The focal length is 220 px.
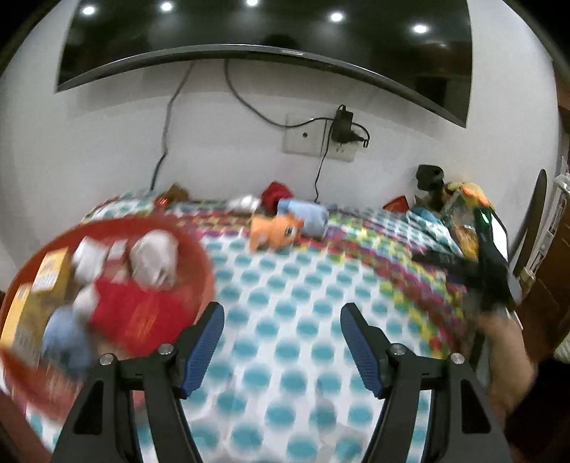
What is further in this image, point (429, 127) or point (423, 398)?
point (429, 127)

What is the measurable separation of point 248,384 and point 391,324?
0.588 ft

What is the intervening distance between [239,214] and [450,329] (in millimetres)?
412

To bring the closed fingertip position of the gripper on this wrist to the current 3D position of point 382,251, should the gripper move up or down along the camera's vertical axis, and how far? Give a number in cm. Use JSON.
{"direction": "up", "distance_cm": 2.5}

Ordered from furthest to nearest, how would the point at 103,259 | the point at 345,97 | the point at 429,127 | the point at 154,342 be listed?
1. the point at 429,127
2. the point at 345,97
3. the point at 103,259
4. the point at 154,342

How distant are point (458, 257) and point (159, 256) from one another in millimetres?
348

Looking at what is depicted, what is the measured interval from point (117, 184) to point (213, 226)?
0.963ft

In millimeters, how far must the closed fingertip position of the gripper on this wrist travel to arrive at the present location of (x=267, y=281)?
147

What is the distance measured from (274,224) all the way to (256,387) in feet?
0.708

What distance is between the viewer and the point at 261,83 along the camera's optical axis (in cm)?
34.6

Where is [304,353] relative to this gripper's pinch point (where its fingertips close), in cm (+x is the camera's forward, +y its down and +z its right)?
(6.4, 6.9, 2.2)

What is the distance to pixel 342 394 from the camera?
15.8cm

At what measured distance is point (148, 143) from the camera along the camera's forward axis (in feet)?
1.211

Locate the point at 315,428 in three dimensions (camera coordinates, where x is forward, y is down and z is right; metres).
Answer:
(0.130, 0.147, 0.027)

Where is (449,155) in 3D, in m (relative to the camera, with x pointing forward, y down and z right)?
(0.484, -0.278, 0.517)

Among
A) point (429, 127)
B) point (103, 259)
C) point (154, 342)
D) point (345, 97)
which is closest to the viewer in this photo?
point (154, 342)

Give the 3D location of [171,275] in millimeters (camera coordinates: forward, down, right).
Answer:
(229, 33, -126)

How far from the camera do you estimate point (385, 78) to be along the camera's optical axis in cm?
28.3

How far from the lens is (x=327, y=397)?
0.512 feet

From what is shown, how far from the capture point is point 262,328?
0.214 metres

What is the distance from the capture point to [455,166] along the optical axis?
50.6cm

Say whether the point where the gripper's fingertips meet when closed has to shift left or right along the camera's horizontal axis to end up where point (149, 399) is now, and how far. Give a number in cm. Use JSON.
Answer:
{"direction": "left", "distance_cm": 4.1}

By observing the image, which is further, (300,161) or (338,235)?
(300,161)

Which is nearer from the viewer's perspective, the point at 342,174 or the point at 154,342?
the point at 154,342

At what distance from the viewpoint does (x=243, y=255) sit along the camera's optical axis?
312 millimetres

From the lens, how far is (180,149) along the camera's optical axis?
39.4 cm

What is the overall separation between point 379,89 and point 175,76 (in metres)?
0.444
